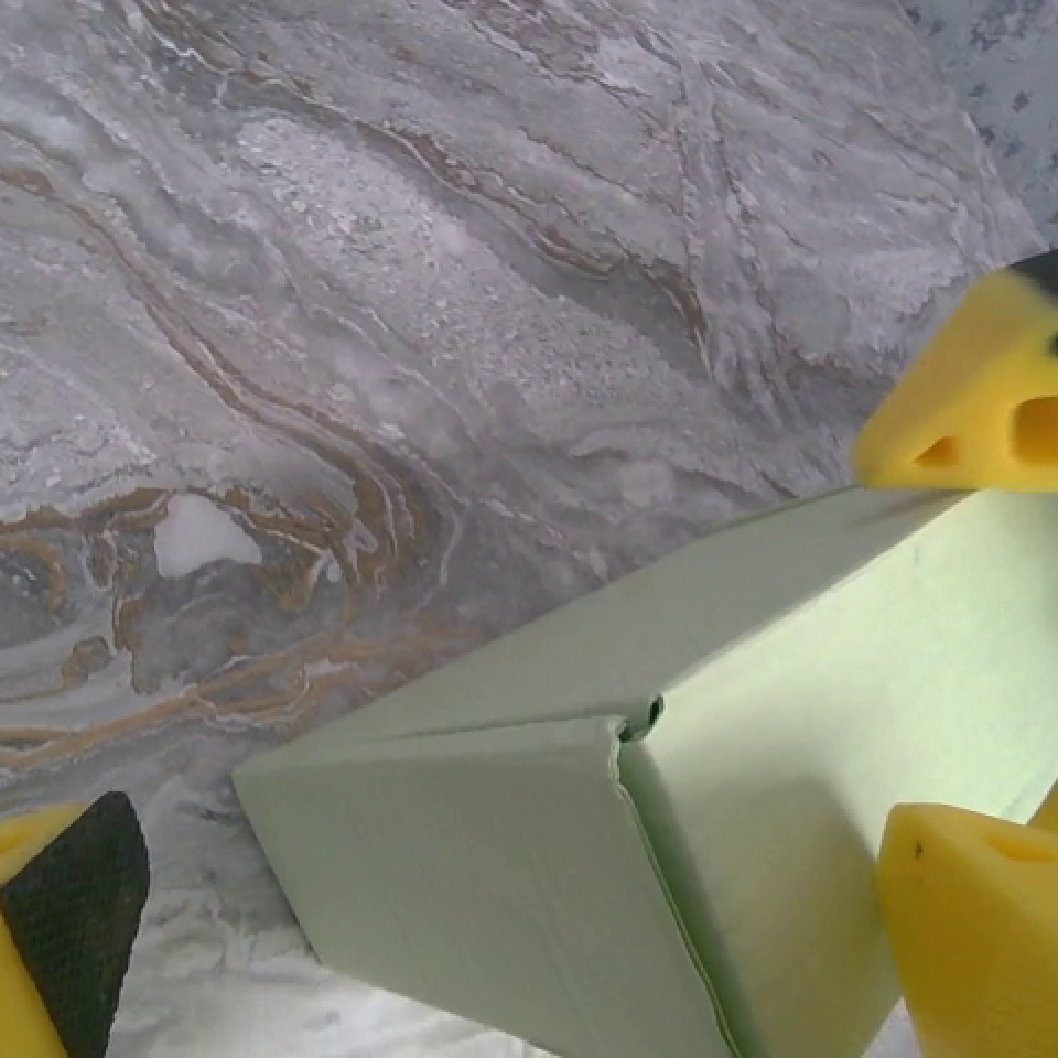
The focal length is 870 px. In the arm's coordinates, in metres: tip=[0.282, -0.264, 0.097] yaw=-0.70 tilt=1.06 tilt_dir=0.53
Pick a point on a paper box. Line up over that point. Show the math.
Paper box: at (596, 838)
Spot straight below the gripper: (499, 855)
Gap right in the image ≈ 0.004 m
Gap up in the image ≈ 0.000 m
Image right, in the arm's axes = (cos(yaw), sin(yaw)) = (cos(-0.70), sin(-0.70)) = (0.765, -0.644)
Image up, in the arm's axes = (-sin(yaw), cos(yaw)) = (0.644, 0.765)
Move = gap right * image right + gap up * image up = 0.004 * (0.765, -0.644) + 0.000 * (0.644, 0.765) = (0.003, -0.003) m
Goal = tip + move = (0.282, -0.264) + (0.003, -0.003) = (0.285, -0.267) m
Length of the move = sqrt(0.003^2 + (-0.003)^2) = 0.004 m
Lined up to begin with (within 0.02 m)? 0.004 < 0.02, so yes
